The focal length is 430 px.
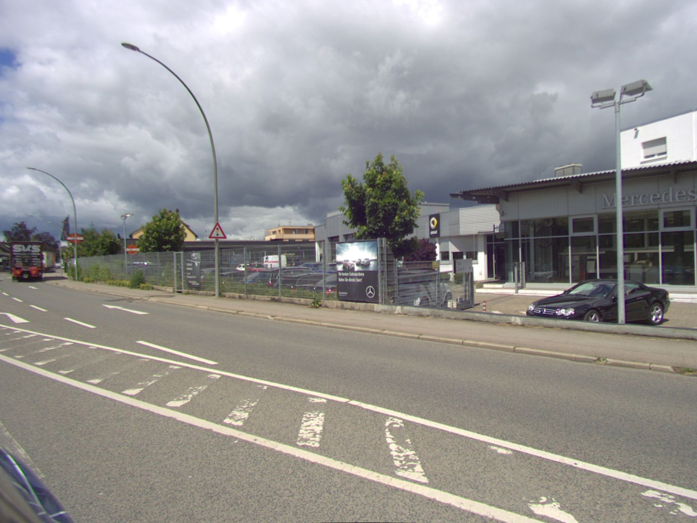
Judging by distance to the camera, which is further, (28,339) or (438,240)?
(438,240)

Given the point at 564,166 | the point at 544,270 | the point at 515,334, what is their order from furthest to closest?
the point at 544,270
the point at 564,166
the point at 515,334

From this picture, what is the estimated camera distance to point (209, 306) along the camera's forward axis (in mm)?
16273

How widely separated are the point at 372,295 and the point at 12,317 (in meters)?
11.2

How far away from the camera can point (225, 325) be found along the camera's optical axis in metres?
11.6

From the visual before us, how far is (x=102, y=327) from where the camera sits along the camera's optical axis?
11101 mm

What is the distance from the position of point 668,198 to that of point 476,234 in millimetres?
11506

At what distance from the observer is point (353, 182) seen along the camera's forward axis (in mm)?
15149

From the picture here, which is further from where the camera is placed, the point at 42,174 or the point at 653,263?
the point at 42,174

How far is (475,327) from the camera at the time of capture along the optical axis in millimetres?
9541

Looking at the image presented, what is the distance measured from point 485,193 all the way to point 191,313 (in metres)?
15.5

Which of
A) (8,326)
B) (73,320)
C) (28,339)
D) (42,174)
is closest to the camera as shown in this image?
(28,339)

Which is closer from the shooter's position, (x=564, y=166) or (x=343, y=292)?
(x=343, y=292)

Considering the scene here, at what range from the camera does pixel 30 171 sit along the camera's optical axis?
4080 centimetres

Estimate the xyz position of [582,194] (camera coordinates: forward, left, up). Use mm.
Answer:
(19724, -10860, 3048)

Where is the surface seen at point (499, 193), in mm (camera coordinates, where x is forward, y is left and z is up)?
(21796, -7715, 3348)

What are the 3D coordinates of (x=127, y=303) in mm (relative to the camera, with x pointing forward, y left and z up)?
(19155, 9495, -1764)

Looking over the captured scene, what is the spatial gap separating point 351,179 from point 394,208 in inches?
74.6

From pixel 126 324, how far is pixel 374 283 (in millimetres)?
6810

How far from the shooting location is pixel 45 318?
1346 cm

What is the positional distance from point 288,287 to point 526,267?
12788 mm

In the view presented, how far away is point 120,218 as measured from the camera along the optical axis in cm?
3332

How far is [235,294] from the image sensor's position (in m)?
19.0
